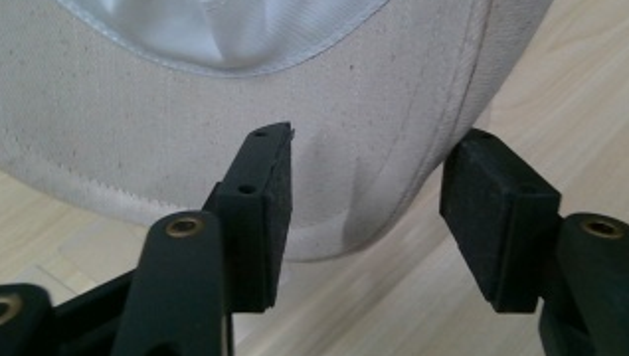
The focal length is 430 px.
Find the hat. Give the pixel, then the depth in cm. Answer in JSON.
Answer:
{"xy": [337, 101], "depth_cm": 12.9}

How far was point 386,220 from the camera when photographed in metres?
0.13

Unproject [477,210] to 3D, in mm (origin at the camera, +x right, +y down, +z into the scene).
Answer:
(34, 7, 88)

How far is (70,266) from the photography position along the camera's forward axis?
278 mm

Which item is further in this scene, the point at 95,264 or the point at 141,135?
the point at 95,264

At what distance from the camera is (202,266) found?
6.6cm

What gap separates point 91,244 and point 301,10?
22.4 centimetres

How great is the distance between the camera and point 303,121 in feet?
0.46

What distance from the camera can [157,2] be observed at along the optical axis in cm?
16.6

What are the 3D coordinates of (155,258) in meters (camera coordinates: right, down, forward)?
(-0.024, 0.012, 0.068)

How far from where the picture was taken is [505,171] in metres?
0.08

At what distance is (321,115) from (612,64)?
0.785 feet

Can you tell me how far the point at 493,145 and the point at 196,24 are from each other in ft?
0.40

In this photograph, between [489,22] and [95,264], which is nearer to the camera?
[489,22]

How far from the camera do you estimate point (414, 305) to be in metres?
0.21

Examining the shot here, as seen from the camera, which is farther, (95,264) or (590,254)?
(95,264)

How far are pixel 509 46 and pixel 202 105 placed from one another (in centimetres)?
11.4

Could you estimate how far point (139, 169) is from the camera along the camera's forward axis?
0.575 feet
